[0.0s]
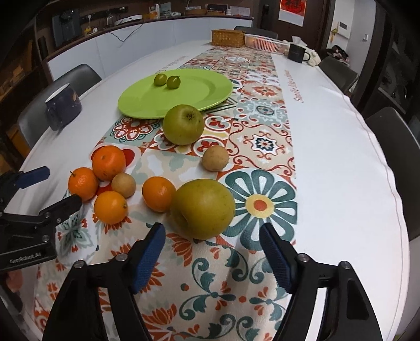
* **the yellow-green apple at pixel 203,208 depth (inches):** 4
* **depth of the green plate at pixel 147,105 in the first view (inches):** 10
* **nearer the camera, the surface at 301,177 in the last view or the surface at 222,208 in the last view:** surface at 222,208 in the last view
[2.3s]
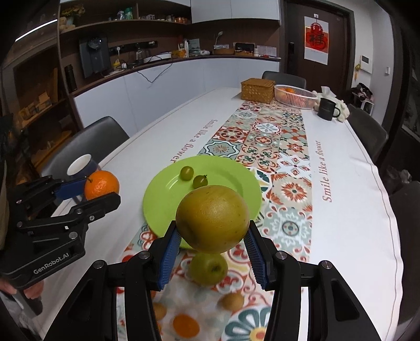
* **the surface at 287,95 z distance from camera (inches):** 26
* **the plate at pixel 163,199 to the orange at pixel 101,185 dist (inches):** 7
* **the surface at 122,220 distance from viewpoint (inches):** 11
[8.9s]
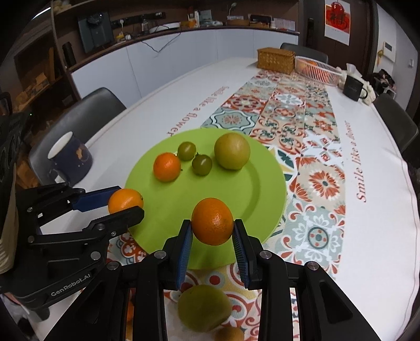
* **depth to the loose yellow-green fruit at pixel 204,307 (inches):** 4
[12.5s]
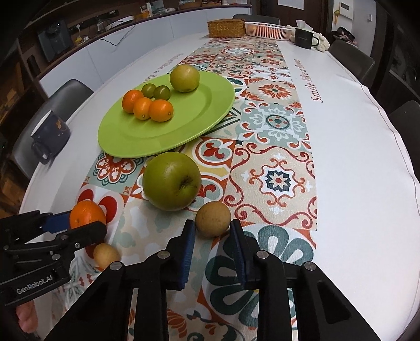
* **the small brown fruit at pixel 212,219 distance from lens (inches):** 4
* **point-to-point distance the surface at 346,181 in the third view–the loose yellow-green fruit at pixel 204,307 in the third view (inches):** 11
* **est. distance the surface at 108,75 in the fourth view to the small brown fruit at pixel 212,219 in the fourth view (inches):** 50
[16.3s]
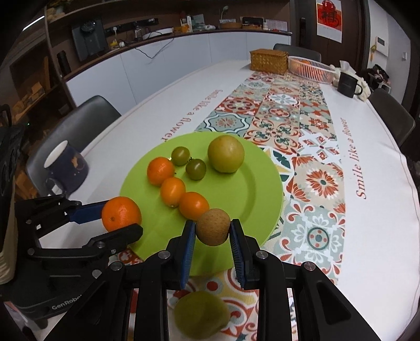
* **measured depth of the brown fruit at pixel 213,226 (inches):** 4
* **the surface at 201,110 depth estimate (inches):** 14
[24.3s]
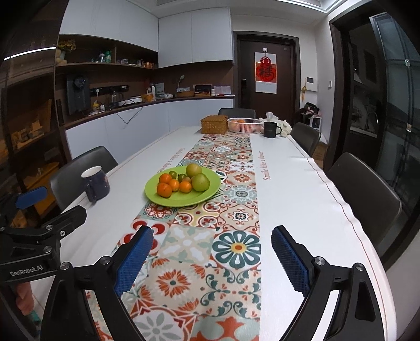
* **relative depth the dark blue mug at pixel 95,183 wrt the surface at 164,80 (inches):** -66
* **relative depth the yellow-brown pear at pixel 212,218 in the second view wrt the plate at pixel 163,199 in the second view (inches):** -8
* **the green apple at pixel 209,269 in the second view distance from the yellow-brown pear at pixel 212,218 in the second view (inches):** 5
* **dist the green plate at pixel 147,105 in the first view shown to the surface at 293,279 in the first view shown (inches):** 12
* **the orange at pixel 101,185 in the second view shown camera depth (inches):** 5
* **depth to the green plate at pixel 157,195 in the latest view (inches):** 16
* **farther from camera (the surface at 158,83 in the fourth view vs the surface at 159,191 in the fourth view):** surface at 158,83 in the fourth view
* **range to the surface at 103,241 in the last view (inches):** 11
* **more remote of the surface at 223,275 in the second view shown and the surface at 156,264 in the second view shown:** surface at 223,275 in the second view shown
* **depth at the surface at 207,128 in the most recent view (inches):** 40
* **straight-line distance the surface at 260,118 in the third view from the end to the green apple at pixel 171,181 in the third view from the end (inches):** 6
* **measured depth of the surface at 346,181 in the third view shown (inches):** 8
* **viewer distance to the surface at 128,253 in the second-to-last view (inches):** 7
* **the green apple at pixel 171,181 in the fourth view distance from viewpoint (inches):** 4
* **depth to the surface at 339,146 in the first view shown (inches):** 9
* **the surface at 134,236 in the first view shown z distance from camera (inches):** 5
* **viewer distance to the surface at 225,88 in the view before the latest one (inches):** 18
